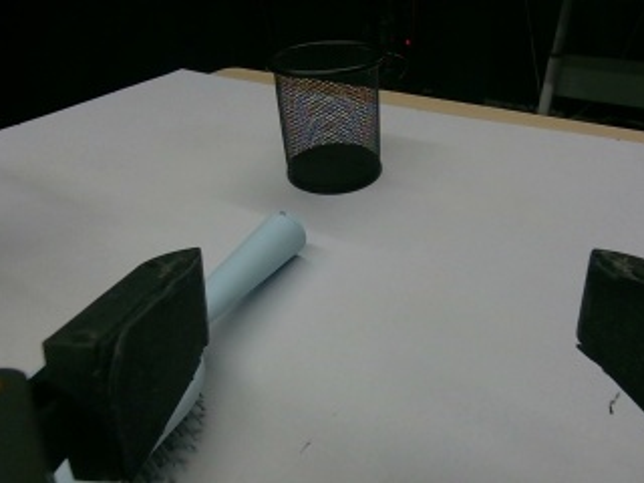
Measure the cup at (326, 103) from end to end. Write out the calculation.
Real size ≈ 12.5 cm
Edges: (326, 41), (326, 192)
Apparent size = 192 − 41 = 151 px
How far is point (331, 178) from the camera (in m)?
0.348
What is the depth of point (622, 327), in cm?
7.5
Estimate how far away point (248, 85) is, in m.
0.585
